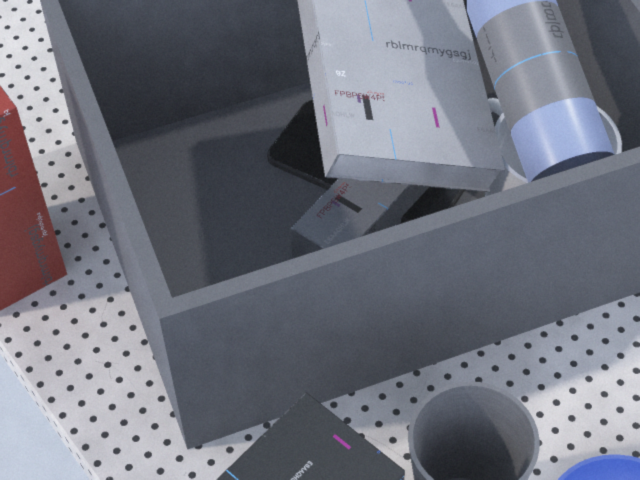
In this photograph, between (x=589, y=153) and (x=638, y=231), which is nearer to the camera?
(x=589, y=153)

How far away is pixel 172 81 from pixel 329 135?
0.209 metres

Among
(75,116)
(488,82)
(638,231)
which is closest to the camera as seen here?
(638,231)

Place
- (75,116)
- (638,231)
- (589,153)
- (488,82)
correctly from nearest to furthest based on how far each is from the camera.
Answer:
1. (589,153)
2. (638,231)
3. (75,116)
4. (488,82)

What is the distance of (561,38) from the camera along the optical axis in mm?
902

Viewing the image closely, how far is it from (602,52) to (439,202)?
0.168 meters

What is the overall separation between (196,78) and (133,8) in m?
0.101

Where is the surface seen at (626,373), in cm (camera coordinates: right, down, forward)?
(22.1, 9.6, 96.4)

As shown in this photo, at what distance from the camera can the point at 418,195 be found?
1042 millimetres

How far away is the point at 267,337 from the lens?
2.815ft

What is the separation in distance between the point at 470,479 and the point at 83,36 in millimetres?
429

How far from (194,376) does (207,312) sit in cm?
6.9

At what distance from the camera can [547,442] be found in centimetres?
93.3

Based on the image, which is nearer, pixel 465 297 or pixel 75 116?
pixel 465 297

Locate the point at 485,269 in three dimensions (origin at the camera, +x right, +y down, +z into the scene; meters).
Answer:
(0.110, 0.020, 0.893)

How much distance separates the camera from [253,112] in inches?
43.77

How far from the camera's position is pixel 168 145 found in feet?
3.585

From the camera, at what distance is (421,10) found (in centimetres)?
99.8

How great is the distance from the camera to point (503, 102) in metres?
0.908

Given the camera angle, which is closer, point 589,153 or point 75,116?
point 589,153

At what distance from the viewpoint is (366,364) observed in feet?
3.066

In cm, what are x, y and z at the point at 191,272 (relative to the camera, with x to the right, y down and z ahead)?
(-9.8, 2.5, 101.9)

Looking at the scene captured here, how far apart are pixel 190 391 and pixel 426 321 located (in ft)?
0.555
